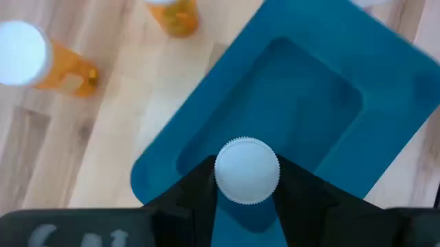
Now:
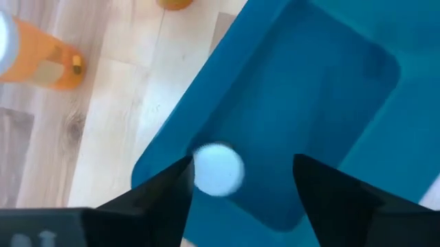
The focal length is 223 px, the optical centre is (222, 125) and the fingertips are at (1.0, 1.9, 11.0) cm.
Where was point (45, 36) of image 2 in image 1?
[69, 52]
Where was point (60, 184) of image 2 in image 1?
[67, 178]
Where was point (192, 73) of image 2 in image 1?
[188, 90]
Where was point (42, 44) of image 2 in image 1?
[67, 59]
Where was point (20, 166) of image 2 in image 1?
[33, 160]
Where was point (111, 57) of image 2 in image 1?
[121, 73]
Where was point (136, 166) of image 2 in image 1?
[136, 163]
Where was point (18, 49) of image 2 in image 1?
[51, 64]
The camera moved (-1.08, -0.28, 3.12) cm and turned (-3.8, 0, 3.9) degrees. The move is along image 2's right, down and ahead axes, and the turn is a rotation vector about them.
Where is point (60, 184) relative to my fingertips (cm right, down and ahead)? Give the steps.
Match in image 1: (67, 178)
Lens distortion: small, but the parallax is too slight for a reliable depth
Depth ~ 18.8 cm
Right of the camera ~ -13.8 cm
Down from the camera ~ 5.1 cm
Offset = (right, down, depth) - fingertips = (-13.8, 5.1, 18.8) - (1.0, 1.9, 11.0) = (-14.8, 3.2, 7.8) cm
If I closed now, would that point be between the fingertips? no
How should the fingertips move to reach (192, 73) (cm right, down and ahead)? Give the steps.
Match in image 1: (188, 90)
Lens distortion: small
Corrected for the turn = (188, 90) rotated by (3.8, 0, -3.9) degrees = (185, 77)
Shift in x = 185 - 192 = -7 px, too small to triangulate
Depth ~ 18.0 cm
Right of the camera = (x - centre x) * depth / focal length = (192 - 222) * 18.0 / 223 = -2.4 cm
Down from the camera = (y - centre y) * depth / focal length = (73 - 125) * 18.0 / 223 = -4.2 cm
Offset = (right, down, depth) - fingertips = (-2.4, -4.2, 18.0) - (1.0, 1.9, 11.0) = (-3.4, -6.1, 7.0) cm
If I closed now, would that point be between the fingertips? no
